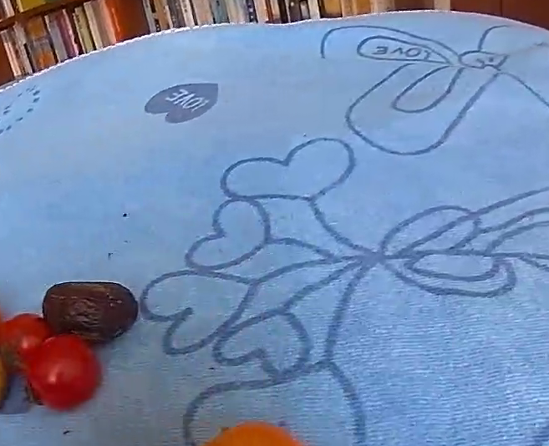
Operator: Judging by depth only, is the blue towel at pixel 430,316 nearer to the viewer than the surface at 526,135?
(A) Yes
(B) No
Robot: (A) Yes
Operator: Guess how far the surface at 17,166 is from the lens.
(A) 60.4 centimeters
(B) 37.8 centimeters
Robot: (B) 37.8 centimeters
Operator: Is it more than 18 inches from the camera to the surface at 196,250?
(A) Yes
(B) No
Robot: (B) No
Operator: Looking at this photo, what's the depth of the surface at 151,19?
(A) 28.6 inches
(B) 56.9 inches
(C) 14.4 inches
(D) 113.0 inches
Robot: (B) 56.9 inches
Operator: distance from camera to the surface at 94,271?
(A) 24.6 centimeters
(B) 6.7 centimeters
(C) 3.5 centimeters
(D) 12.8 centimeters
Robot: (A) 24.6 centimeters
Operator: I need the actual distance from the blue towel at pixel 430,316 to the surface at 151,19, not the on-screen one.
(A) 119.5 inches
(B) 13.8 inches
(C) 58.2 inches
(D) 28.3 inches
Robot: (C) 58.2 inches
